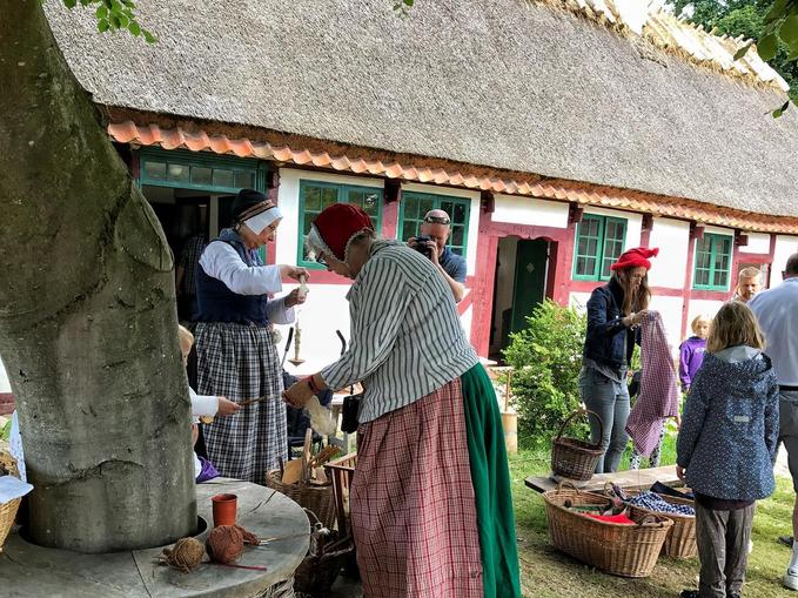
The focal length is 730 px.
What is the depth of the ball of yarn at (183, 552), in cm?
224.8
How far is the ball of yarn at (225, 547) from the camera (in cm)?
233.8
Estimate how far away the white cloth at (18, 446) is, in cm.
253.9
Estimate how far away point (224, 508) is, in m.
2.56
